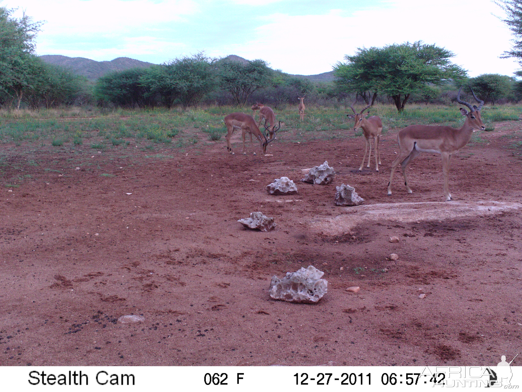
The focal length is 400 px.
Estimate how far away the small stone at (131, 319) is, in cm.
337.9
